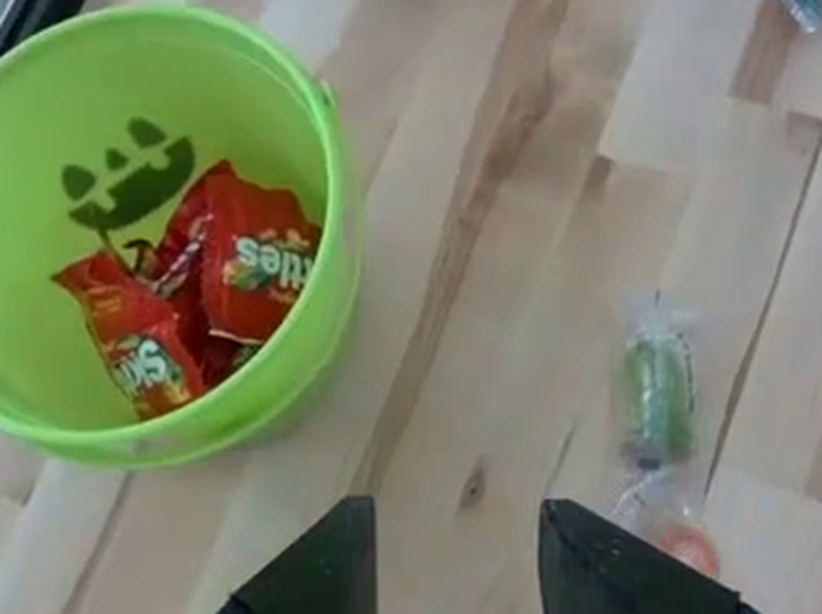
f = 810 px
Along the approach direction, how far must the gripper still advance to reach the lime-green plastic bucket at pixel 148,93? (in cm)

21.9cm

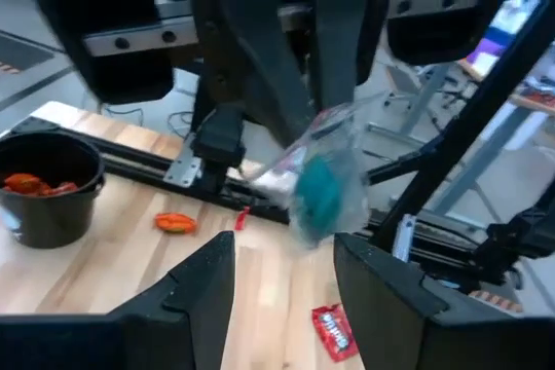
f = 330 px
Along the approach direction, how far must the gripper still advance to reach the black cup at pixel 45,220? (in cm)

29.0cm

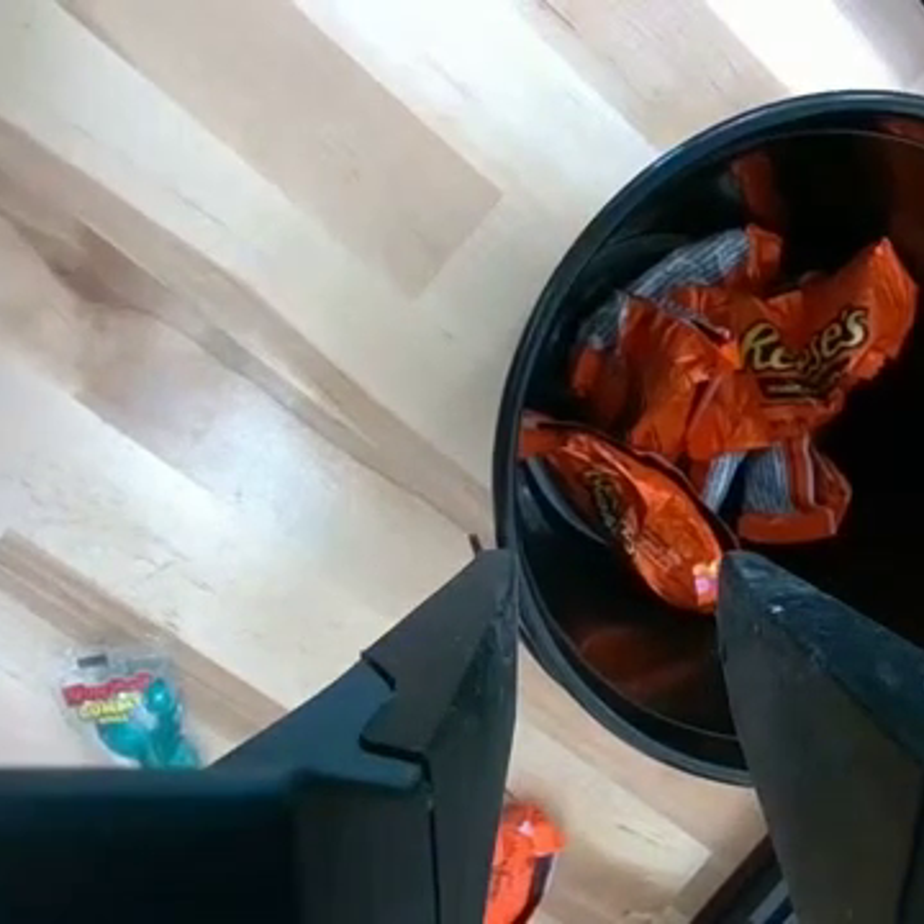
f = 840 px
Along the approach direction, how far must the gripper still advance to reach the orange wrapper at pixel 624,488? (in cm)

12.4cm

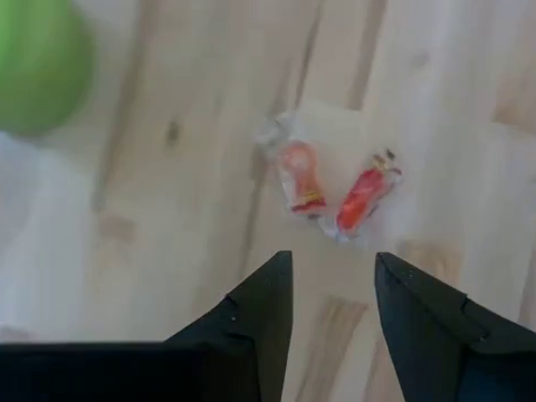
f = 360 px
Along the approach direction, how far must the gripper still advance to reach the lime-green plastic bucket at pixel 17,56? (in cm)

10.6cm

